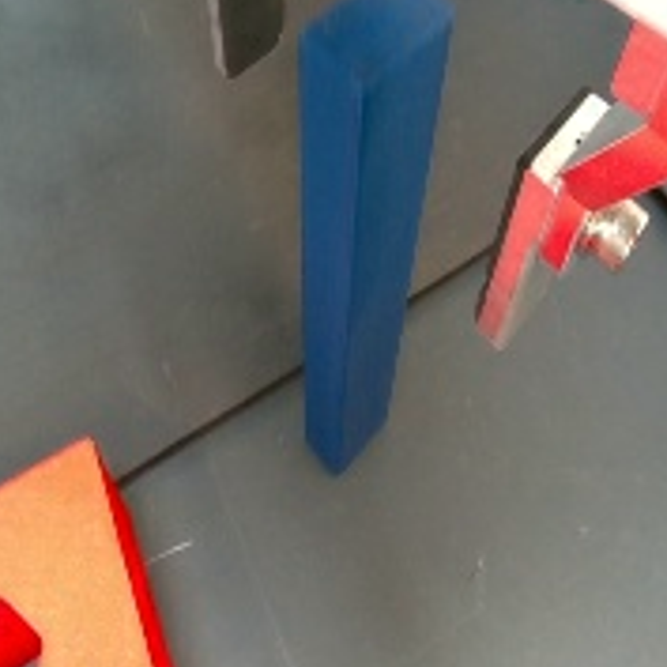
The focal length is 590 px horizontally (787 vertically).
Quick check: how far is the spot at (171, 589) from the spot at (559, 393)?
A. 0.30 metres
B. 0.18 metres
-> B.
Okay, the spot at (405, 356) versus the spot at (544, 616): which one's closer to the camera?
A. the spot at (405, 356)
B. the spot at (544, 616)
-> B.
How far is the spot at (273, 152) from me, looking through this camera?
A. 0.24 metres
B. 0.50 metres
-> A.
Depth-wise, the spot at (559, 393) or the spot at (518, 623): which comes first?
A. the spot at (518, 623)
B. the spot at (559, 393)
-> A.
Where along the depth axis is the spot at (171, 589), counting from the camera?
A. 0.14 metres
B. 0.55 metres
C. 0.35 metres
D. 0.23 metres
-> D.
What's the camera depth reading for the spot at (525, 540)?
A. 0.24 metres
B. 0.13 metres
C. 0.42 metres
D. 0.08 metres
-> A.
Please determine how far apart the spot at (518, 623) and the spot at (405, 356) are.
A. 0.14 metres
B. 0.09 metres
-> B.
